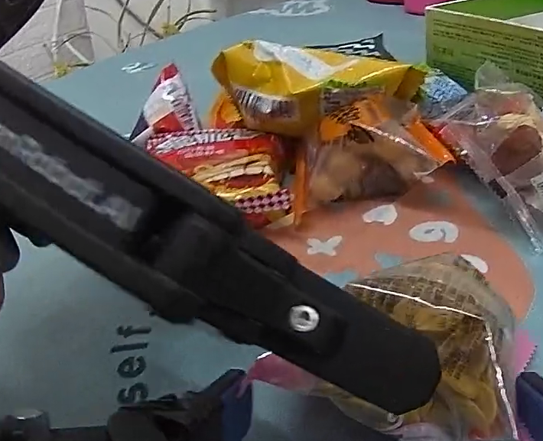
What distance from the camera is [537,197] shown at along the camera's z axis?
0.740 feet

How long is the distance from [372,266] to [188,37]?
53.3cm

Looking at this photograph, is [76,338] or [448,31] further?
[448,31]

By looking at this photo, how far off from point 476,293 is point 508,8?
33.8 centimetres

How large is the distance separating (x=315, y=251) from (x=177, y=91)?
0.15m

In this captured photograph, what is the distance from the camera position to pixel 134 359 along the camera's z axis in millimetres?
210

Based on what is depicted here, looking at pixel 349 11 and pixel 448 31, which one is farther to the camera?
pixel 349 11

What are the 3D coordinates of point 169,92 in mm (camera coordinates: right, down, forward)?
(-62, -76, 332)

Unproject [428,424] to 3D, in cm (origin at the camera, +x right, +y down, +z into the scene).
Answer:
(4.0, 5.4, 14.0)

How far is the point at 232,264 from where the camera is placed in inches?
3.93

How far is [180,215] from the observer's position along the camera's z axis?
9.9 cm

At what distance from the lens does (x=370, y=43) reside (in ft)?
1.80

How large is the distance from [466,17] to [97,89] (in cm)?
37.0

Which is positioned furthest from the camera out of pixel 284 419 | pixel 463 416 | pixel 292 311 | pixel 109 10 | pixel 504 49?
pixel 109 10

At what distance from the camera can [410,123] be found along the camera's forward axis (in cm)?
25.7

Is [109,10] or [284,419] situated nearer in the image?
[284,419]

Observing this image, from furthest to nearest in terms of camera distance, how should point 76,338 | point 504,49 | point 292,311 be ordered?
point 504,49 > point 76,338 > point 292,311

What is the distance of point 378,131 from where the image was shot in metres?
0.25

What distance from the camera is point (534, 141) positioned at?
216 millimetres

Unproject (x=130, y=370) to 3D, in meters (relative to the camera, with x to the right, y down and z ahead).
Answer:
(-0.054, 0.055, 0.205)

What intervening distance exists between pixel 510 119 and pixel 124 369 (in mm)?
186

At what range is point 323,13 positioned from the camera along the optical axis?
712 millimetres

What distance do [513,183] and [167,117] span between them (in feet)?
0.65
